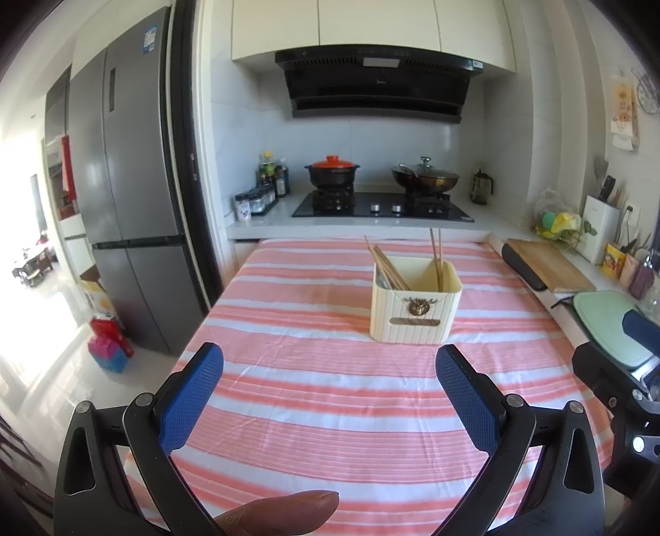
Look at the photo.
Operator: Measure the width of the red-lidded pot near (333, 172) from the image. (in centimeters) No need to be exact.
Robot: Approximately 20 centimeters.
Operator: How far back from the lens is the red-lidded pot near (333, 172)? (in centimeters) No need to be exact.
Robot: Close to 101 centimeters.
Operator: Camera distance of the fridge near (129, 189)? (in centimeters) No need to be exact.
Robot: It's 81 centimeters away.
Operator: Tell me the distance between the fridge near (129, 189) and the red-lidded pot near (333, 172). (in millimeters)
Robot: Close to 905 millimeters.
